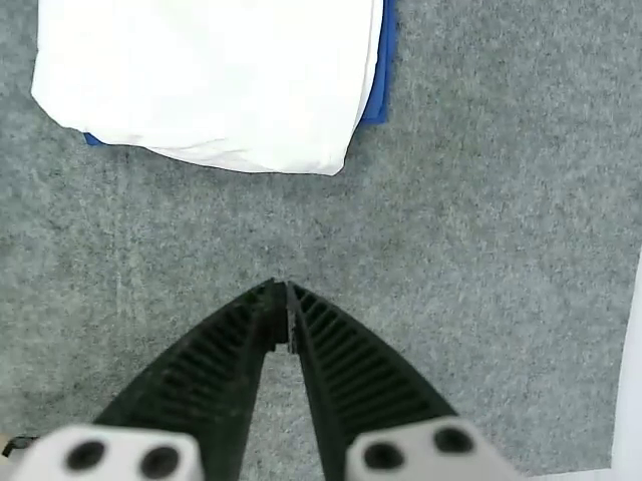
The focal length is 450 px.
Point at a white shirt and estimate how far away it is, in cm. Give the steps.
Pixel: (211, 80)
Endpoints: (31, 88), (387, 88)
Apparent span = 387 − 31 = 356 px
Real span ≈ 18.3 cm
Distance = focal length × real span ÷ apparent span = 450 × 18.3 ÷ 356 = 23.1 cm
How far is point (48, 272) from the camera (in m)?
0.250
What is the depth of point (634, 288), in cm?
37.6
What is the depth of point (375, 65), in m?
0.265
